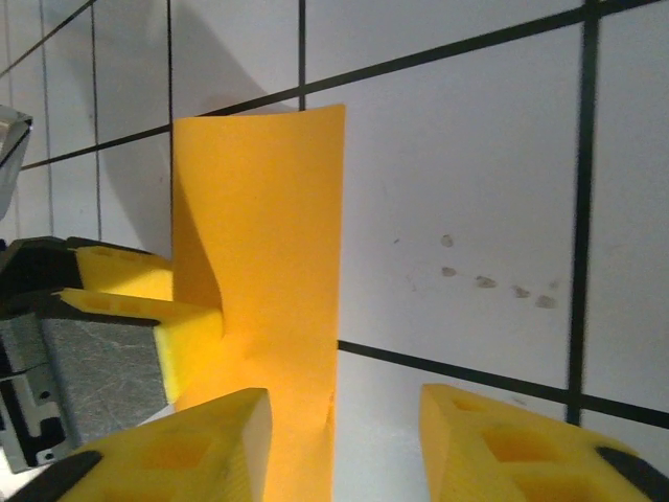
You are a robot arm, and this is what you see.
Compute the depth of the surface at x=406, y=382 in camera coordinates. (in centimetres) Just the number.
14.3
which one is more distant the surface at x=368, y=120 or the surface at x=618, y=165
surface at x=368, y=120
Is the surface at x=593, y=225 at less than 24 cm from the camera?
Yes
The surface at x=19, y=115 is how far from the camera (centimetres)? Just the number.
15.3
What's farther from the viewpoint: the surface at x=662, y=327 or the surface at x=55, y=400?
surface at x=55, y=400
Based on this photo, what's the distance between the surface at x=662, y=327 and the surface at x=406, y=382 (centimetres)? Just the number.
7.5
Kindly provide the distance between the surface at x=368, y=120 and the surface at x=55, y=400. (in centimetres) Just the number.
14.9
